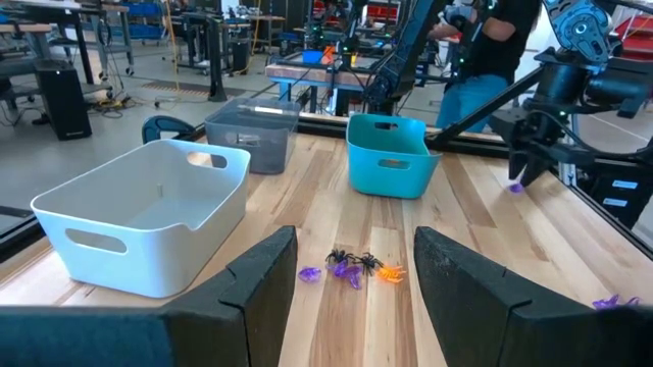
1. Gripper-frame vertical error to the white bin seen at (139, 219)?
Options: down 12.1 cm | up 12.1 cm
down 12.1 cm
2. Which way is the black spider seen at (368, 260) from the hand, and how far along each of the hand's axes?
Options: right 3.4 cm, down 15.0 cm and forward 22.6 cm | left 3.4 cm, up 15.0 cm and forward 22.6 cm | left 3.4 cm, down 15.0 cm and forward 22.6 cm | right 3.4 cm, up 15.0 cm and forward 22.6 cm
right 3.4 cm, down 15.0 cm and forward 22.6 cm
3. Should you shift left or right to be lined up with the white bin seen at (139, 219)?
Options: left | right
left
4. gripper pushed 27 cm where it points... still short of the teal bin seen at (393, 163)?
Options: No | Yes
Yes
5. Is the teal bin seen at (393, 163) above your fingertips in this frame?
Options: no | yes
yes
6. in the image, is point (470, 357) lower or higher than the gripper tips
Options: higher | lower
lower
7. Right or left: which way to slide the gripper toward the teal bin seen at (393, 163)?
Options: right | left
right
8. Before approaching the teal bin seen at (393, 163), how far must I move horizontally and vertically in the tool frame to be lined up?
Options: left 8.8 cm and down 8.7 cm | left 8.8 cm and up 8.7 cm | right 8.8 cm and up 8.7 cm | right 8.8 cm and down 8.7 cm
right 8.8 cm and down 8.7 cm
